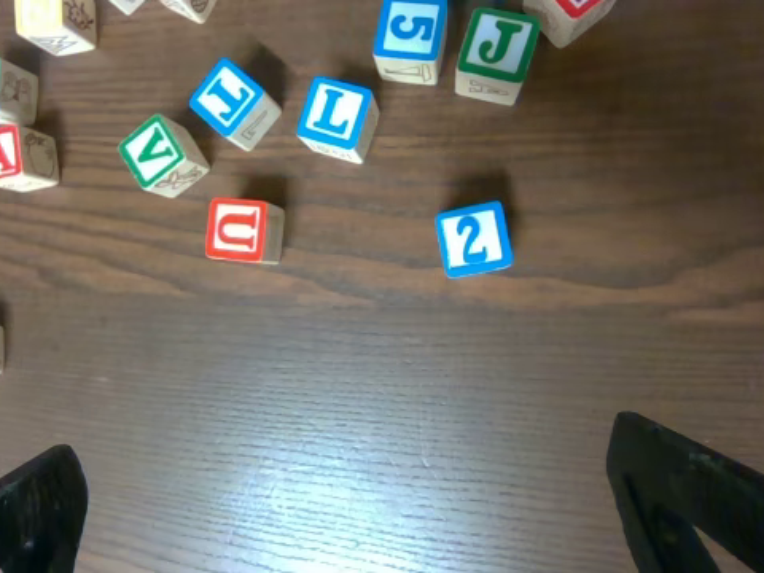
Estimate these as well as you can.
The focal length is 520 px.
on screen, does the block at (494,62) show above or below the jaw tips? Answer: above
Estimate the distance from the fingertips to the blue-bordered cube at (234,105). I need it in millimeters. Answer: approximately 207 mm
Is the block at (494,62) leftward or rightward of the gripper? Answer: right
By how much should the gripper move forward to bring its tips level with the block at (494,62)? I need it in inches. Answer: approximately 6.9 in
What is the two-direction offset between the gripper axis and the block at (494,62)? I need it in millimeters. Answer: 73 mm to the right and 66 mm up
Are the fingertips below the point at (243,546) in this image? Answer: no
